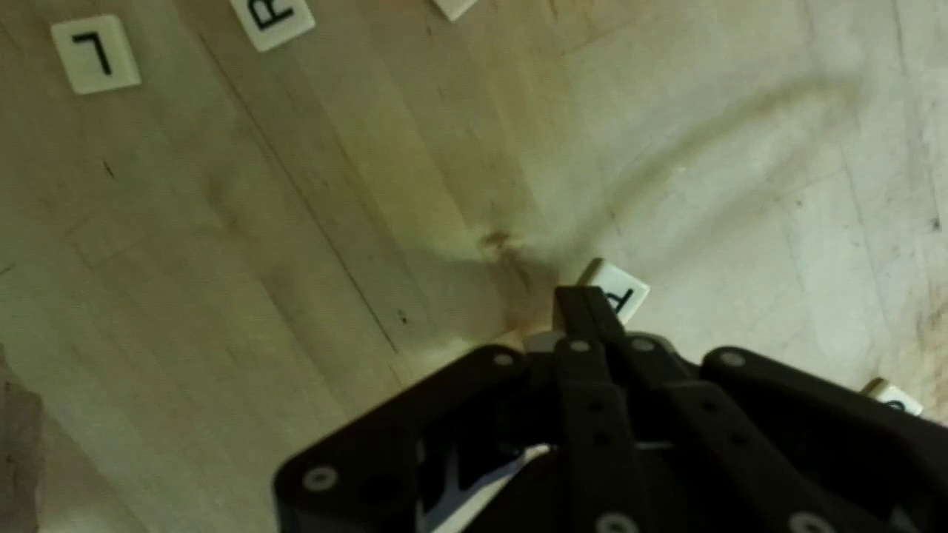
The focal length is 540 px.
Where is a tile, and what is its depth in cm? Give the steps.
Pixel: (90, 39)
Endpoints: (64, 65), (128, 43)
Apparent span = sqrt((128 - 64)**2 + (65 - 43)**2) = 68 px
Real span ~ 1.9 cm
Distance = focal length * real span / apparent span = 540 * 1.9 / 68 = 15.1 cm
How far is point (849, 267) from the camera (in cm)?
18.2
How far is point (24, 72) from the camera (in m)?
0.16
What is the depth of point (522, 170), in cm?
17.0
